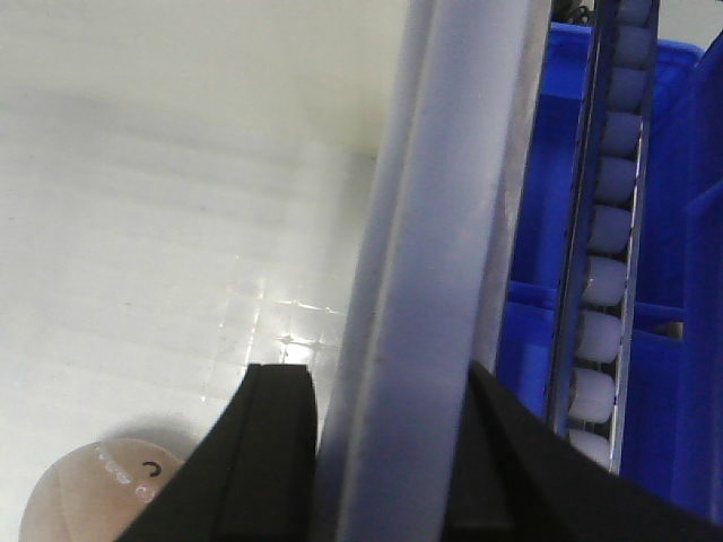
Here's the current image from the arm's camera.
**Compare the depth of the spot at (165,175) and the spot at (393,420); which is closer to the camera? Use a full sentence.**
Depth-wise, of the spot at (165,175) and the spot at (393,420), the nearer is the spot at (393,420).

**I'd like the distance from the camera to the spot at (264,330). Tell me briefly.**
The depth of the spot at (264,330) is 29.8 cm.

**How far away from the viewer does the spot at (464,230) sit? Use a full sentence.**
From where the picture was taken, the spot at (464,230) is about 9.9 cm away.

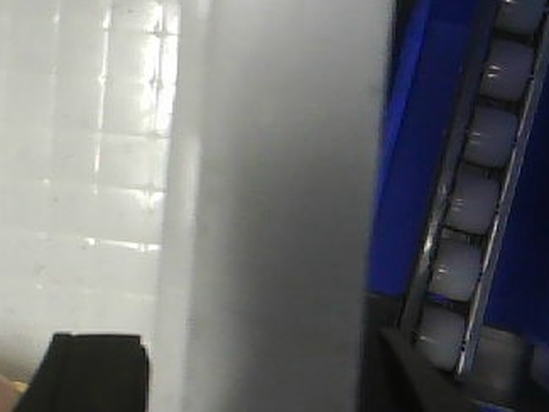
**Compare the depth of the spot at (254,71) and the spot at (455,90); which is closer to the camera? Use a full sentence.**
Depth-wise, of the spot at (254,71) and the spot at (455,90), the nearer is the spot at (254,71).

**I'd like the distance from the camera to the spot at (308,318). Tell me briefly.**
The depth of the spot at (308,318) is 7.4 cm.

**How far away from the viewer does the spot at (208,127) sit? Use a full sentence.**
From where the picture was taken, the spot at (208,127) is about 7.4 cm away.

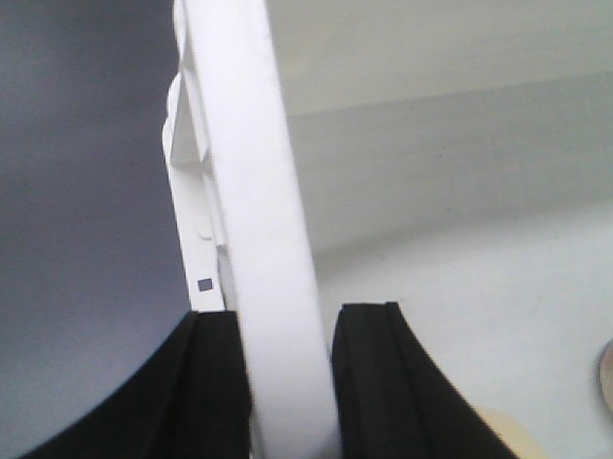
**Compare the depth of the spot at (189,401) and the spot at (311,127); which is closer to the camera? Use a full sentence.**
Depth-wise, of the spot at (189,401) and the spot at (311,127), the nearer is the spot at (189,401).

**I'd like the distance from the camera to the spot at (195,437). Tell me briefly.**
The depth of the spot at (195,437) is 7.6 cm.

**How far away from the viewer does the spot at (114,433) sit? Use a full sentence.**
From where the picture was taken, the spot at (114,433) is about 7.1 cm away.

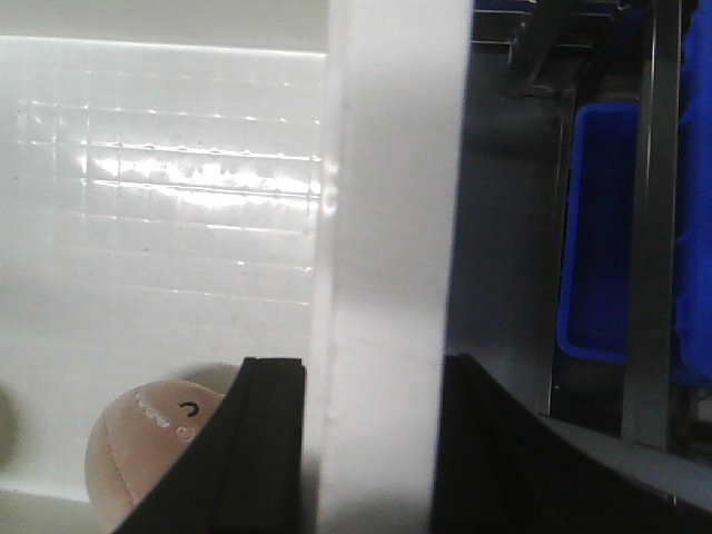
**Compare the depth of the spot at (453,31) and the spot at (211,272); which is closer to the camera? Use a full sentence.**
Depth-wise, of the spot at (453,31) and the spot at (211,272), the nearer is the spot at (453,31).

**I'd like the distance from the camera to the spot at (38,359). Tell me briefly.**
The depth of the spot at (38,359) is 32.0 cm.

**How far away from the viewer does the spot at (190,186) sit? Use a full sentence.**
From where the picture was taken, the spot at (190,186) is about 30.2 cm away.

